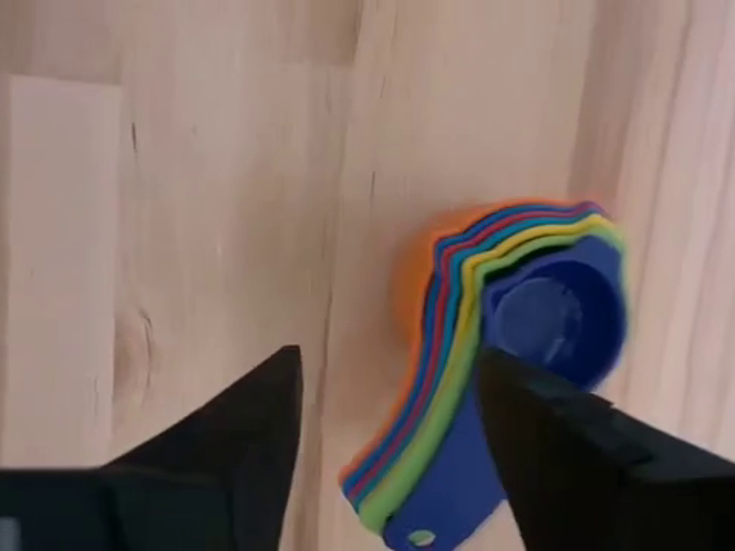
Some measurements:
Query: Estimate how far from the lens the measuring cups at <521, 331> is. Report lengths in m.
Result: Around 0.179 meters.
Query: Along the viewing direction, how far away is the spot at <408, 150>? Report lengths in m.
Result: Around 0.226 meters.
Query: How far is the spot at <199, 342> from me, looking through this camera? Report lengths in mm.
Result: Around 217 millimeters.
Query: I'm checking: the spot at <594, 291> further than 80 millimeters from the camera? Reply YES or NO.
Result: YES.
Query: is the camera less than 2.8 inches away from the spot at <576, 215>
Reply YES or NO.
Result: NO.
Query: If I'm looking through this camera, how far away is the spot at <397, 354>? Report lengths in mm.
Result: Around 239 millimeters.
